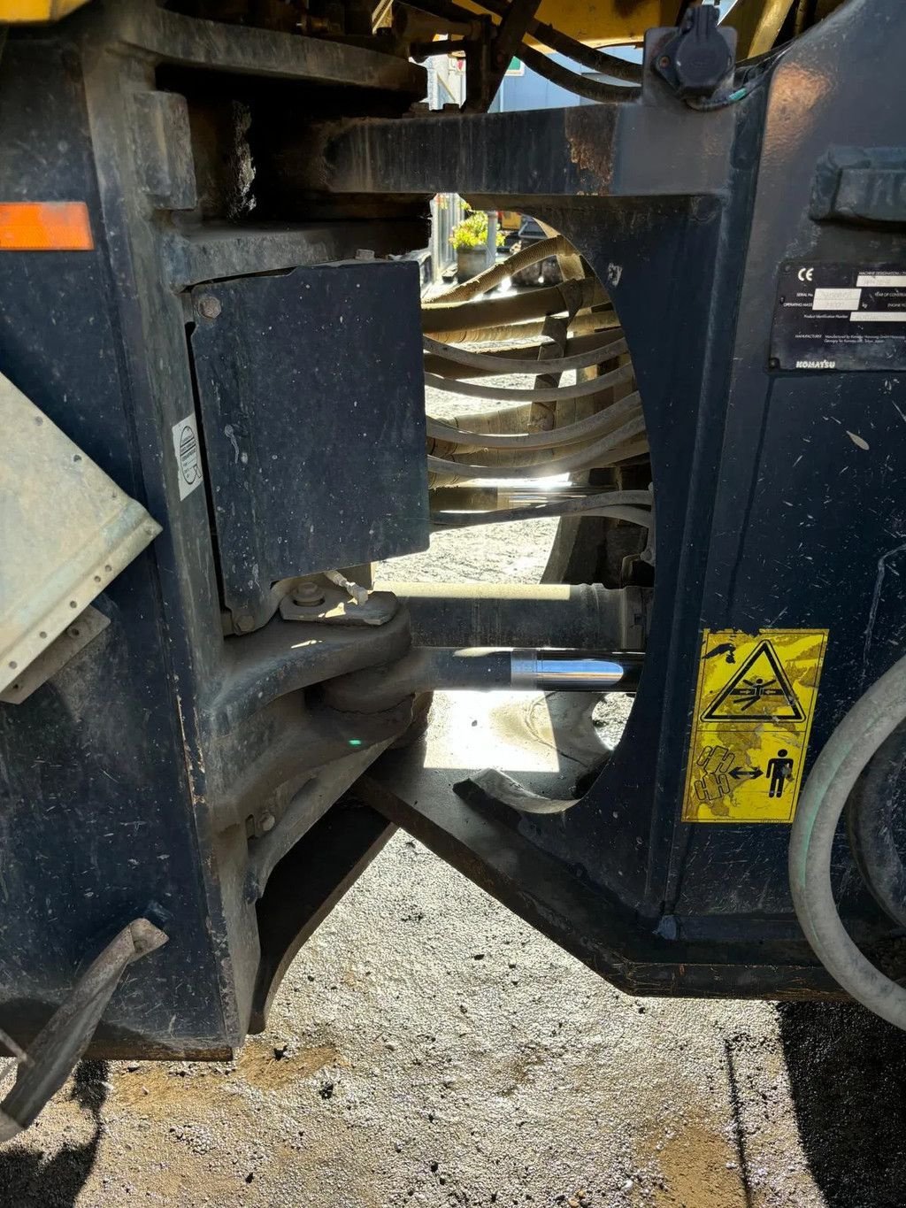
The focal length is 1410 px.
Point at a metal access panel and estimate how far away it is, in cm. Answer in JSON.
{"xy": [311, 420], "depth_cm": 151.8}
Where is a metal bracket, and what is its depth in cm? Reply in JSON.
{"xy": [340, 608], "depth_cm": 167.1}
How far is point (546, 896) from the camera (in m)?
1.79
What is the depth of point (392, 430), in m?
1.57
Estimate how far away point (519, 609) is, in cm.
211.8
